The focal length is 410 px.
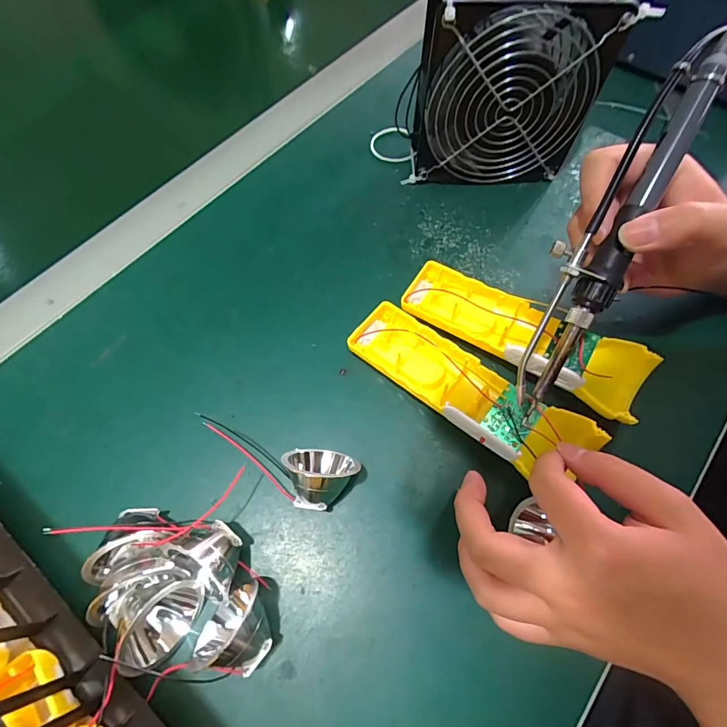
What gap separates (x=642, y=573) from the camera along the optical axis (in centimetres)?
15.7

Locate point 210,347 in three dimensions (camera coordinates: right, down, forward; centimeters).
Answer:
(-10.6, -1.0, 28.9)

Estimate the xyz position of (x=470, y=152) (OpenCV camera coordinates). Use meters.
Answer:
(0.083, -0.161, 0.318)

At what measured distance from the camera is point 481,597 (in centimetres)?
18.7

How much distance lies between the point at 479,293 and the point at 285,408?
0.518 ft

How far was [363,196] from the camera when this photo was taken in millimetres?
342

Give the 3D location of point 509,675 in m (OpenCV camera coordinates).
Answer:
(0.077, 0.163, 0.202)

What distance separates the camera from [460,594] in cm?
21.9

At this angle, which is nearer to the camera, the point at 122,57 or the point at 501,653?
the point at 501,653

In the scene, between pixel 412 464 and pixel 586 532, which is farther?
pixel 412 464

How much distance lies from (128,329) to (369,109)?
28.3 cm

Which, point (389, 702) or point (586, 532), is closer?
point (586, 532)

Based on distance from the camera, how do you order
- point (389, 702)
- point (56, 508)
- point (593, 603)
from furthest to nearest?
point (56, 508) > point (389, 702) > point (593, 603)

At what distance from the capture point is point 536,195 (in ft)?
1.122

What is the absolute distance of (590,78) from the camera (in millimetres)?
272

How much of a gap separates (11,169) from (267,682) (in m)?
1.612

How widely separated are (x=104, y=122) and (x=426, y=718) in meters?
1.479

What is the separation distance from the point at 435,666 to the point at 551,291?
253 millimetres

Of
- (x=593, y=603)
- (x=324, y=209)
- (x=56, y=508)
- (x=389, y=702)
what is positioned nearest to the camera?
(x=593, y=603)

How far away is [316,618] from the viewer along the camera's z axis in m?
0.218

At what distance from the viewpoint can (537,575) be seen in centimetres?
17.3

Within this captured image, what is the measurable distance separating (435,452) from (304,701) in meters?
0.149

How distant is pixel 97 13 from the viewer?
33.69 inches
